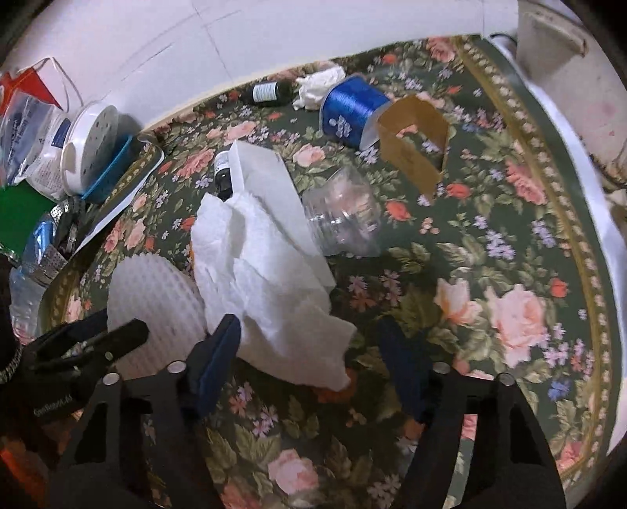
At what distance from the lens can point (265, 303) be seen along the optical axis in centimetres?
11.3

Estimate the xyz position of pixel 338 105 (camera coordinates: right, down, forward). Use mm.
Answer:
(27, -130, 172)

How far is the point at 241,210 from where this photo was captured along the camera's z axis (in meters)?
0.13

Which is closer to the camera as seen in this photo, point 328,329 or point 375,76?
point 328,329

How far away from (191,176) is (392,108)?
0.25m

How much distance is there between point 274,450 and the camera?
116 mm

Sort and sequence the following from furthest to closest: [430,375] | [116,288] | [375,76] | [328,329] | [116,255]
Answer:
[375,76], [116,255], [116,288], [328,329], [430,375]

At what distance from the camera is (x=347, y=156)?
0.697ft

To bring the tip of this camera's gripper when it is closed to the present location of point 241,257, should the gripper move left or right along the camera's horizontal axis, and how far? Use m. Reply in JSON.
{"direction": "left", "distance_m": 0.035}

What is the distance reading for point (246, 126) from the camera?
11.56 inches

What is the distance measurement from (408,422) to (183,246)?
0.773ft

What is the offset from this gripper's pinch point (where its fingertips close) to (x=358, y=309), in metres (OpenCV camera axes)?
(0.032, -0.005, 0.019)

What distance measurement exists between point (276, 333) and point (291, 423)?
67 millimetres

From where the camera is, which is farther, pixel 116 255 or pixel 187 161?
pixel 187 161

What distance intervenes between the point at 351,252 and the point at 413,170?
85 millimetres

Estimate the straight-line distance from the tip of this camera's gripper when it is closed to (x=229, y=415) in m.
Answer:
0.09

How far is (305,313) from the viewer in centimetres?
11.1

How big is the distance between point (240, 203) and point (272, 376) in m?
0.11

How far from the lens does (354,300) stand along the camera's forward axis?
0.494 ft

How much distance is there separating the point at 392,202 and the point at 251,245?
0.12 metres

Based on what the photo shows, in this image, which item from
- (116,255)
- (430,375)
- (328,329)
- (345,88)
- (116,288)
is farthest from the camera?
(116,255)

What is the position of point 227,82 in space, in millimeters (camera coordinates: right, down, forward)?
(-134, -298, 308)

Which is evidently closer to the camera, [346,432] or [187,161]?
[346,432]

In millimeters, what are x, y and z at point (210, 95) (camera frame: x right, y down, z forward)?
(-168, -285, 321)

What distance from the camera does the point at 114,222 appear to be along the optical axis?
0.29m

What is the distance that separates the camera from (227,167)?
21.3 centimetres

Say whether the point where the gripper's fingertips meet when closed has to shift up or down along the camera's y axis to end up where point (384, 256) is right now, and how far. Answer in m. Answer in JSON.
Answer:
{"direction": "up", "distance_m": 0.038}
